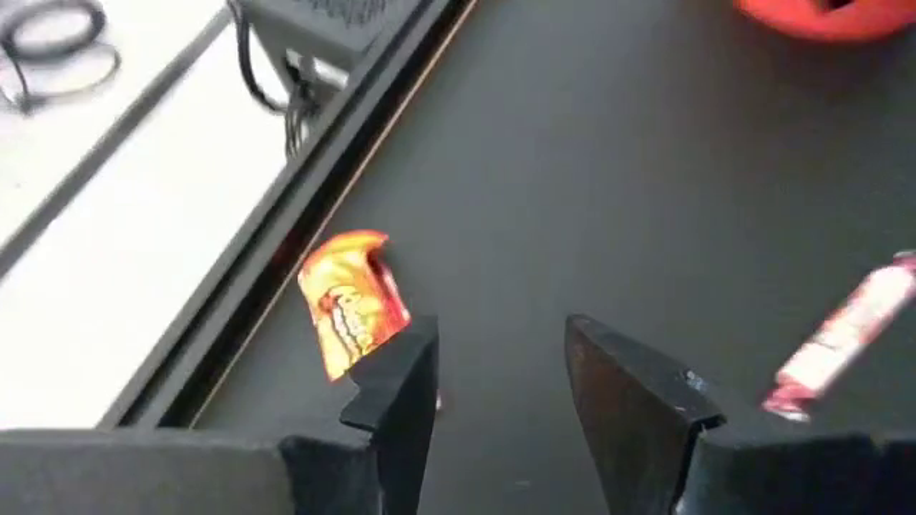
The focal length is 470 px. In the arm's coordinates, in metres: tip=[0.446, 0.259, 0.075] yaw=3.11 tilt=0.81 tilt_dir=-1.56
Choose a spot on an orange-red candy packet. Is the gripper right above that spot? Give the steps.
Orange-red candy packet: at (358, 308)
Going straight down, the gripper lands at: (497, 395)
Gap right in the picture ≈ -0.049 m
Gap up in the picture ≈ 0.027 m
Picture right, in the arm's axes = (cos(yaw), sin(yaw)) = (cos(3.11), sin(3.11)) = (-1.000, 0.032)
Picture up, in the arm's axes = (-sin(yaw), cos(yaw)) = (-0.032, -1.000)
Move = gap right × picture right + gap up × picture up = -0.049 × (-1.000, 0.032) + 0.027 × (-0.032, -1.000) = (0.048, -0.029) m
New position = tip + move = (0.446, 0.259) + (0.048, -0.029) = (0.494, 0.230) m
Length of the move = √(0.048² + (-0.029)²) = 0.056 m
Lined up (within 0.02 m)? 0.056 ≥ 0.02, so no
